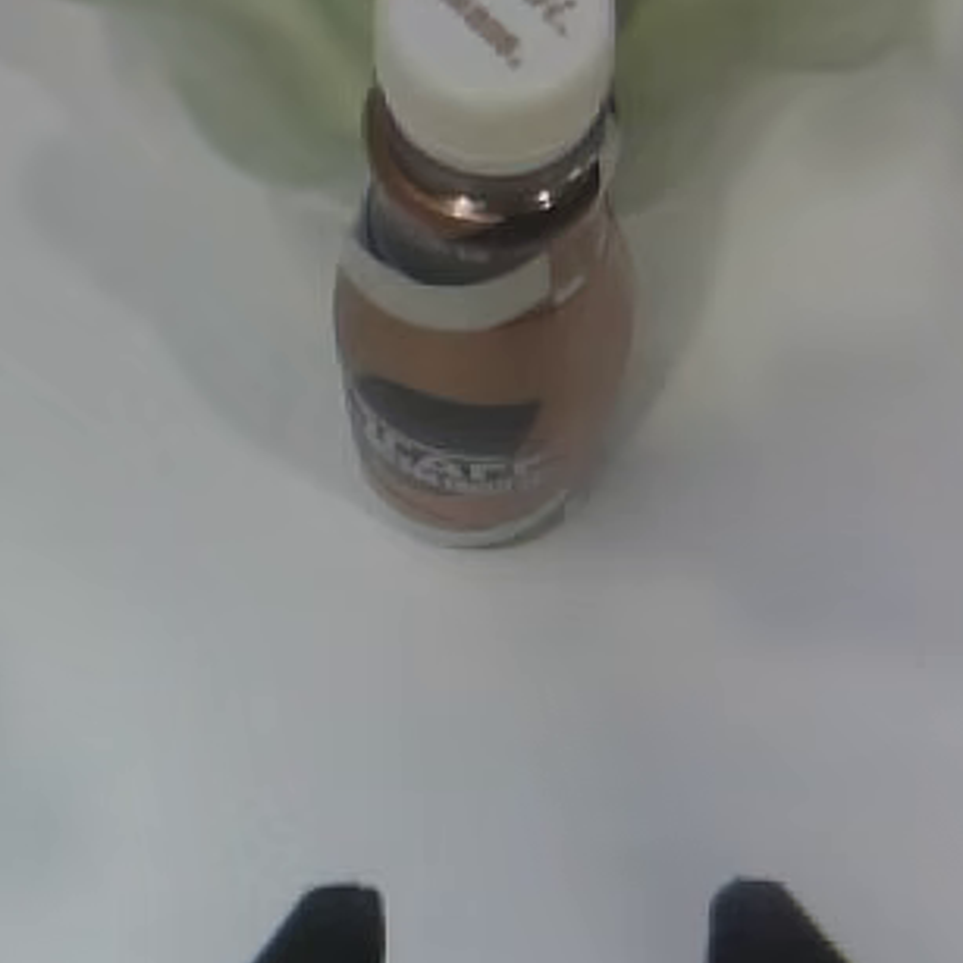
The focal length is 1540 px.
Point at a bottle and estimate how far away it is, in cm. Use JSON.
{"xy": [484, 302], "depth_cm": 25.0}
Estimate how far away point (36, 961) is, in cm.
33.2
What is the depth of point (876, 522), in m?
0.362
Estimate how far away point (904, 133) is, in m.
0.388
